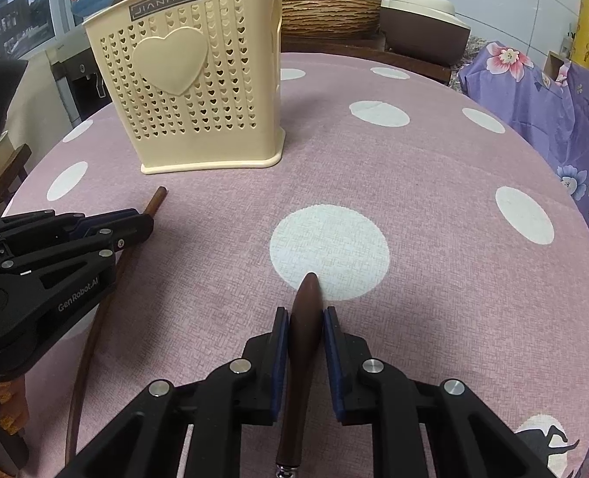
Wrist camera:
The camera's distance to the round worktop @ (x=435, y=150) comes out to 22.8 centimetres.
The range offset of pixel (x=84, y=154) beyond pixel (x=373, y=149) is 4.9 centimetres.
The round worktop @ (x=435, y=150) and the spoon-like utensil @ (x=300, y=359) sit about 23.0 centimetres from each other.
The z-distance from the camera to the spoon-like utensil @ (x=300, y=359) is 10.8 centimetres.
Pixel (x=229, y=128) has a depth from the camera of 18.6 centimetres.
